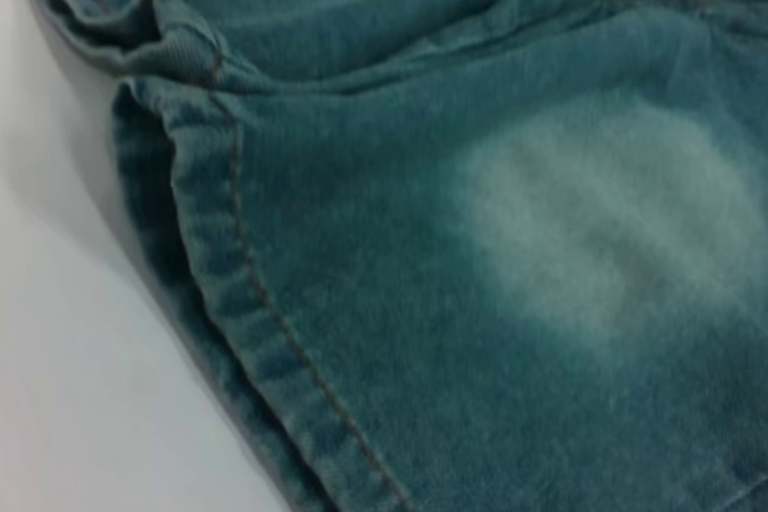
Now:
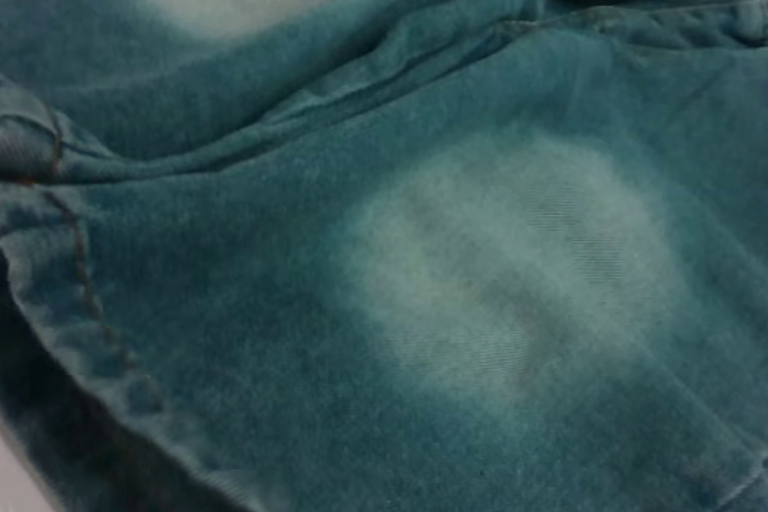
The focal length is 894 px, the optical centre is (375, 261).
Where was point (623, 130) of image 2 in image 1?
[720, 109]
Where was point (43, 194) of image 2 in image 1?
[208, 97]
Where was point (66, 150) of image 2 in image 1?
[224, 62]
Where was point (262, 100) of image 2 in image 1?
[385, 46]
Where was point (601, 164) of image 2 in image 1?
[698, 136]
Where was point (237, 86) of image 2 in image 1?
[364, 29]
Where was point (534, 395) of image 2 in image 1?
[629, 333]
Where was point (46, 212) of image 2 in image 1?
[211, 112]
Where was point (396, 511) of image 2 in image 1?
[498, 414]
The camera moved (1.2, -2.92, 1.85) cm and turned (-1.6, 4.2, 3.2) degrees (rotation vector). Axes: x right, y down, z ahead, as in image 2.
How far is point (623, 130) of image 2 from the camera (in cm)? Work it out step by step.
In image 1: (720, 109)
Lens distortion: small
With the camera's turn undone = (720, 109) rotated by (1.6, -4.2, -3.2) degrees = (639, 70)
Parallax in y = 70 - 130 = -60 px
Pixels from centre = 70 - 261 = -191 px
Depth = (focal length * move down - pixels from centre * move ahead) / parallax = (894 * (-2.92) - (-191) * 1.85) / (-60) = (-2610.48 - (-353.35)) / (-60) = -2257.13 / (-60) = 37.6 cm
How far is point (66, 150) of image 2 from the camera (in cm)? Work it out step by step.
In image 1: (224, 62)
Lens distortion: small
With the camera's turn undone = (224, 62) rotated by (1.6, -4.2, -3.2) degrees = (143, 43)
Parallax in y = 43 - 150 = -107 px
Pixels from centre = 43 - 261 = -218 px
Depth = (focal length * move down - pixels from centre * move ahead) / parallax = (894 * (-2.92) - (-218) * 1.85) / (-107) = (-2610.48 - (-403.3)) / (-107) = -2207.18 / (-107) = 20.6 cm
